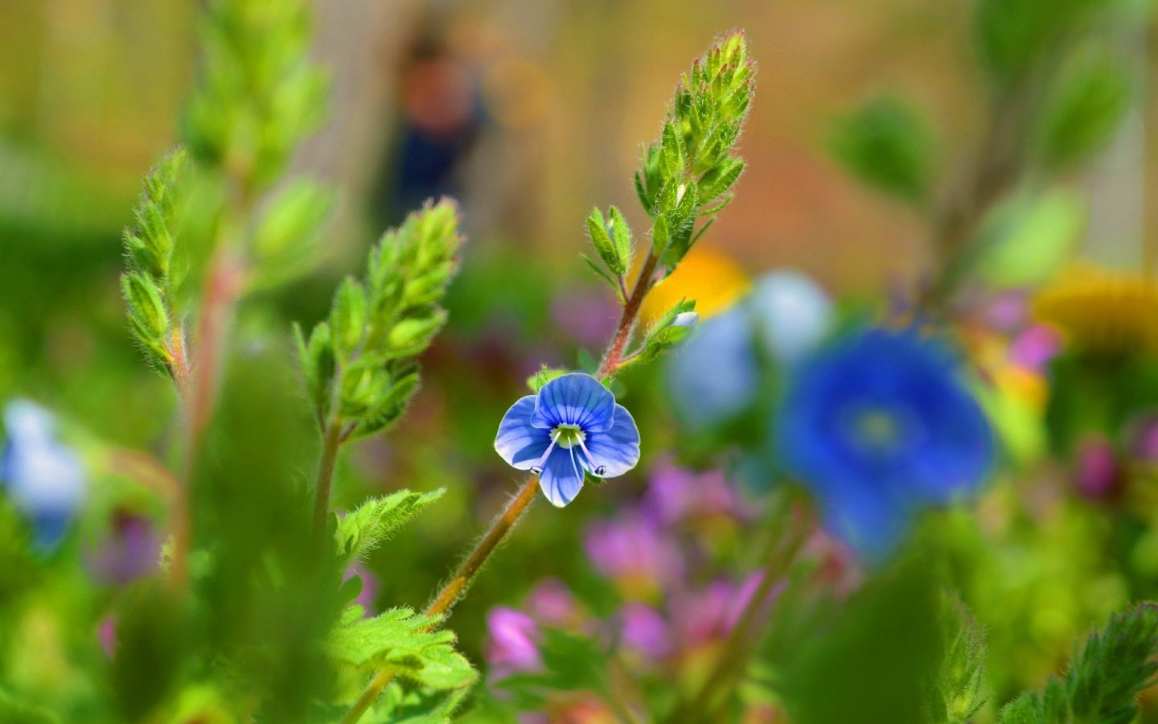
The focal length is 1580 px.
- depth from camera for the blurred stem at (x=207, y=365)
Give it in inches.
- Roughly 3.7 inches.
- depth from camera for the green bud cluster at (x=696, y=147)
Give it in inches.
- Roughly 4.1 inches.
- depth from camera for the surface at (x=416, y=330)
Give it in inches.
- Roughly 3.8 inches.
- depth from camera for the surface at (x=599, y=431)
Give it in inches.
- Roughly 4.1 inches.
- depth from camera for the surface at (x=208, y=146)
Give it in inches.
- Roughly 3.5 inches.
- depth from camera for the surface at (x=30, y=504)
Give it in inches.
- Roughly 4.7 inches.
